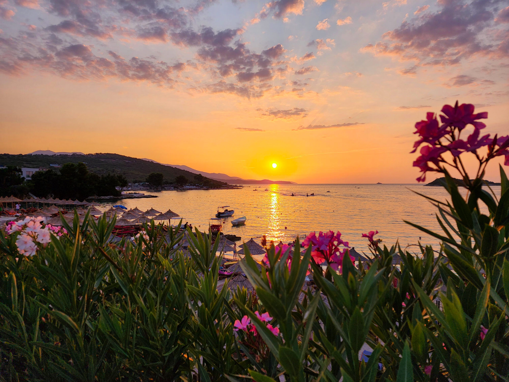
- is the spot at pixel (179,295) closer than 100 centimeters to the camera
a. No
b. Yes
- b
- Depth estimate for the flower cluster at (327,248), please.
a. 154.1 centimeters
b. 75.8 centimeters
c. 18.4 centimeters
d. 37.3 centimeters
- b
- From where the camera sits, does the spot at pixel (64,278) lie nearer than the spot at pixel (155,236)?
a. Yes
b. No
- a
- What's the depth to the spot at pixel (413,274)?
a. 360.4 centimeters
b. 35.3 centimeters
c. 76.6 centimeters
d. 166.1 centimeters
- c
